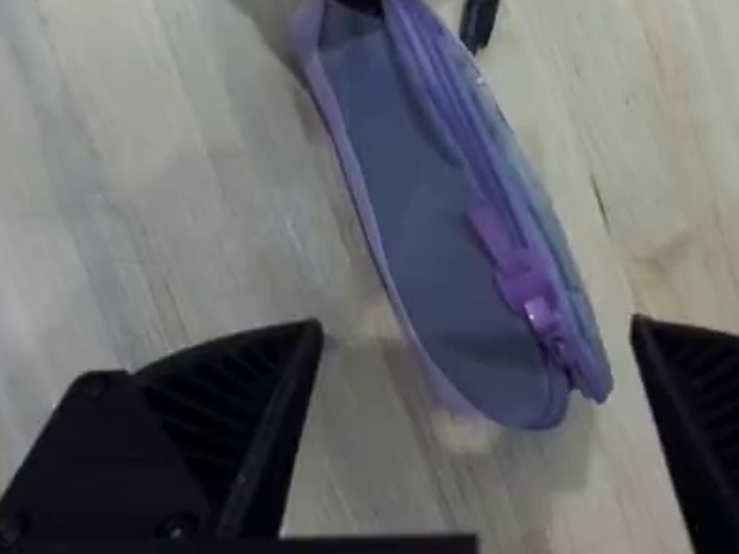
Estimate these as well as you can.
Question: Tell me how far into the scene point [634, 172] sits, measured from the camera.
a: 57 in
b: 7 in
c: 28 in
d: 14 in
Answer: d: 14 in

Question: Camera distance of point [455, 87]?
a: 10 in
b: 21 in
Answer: a: 10 in

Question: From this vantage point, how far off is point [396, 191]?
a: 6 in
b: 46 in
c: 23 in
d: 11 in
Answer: d: 11 in

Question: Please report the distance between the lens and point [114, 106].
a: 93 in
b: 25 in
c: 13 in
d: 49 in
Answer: c: 13 in

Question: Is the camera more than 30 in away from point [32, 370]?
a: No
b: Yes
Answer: a: No

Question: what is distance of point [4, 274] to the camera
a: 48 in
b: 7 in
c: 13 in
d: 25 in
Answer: c: 13 in

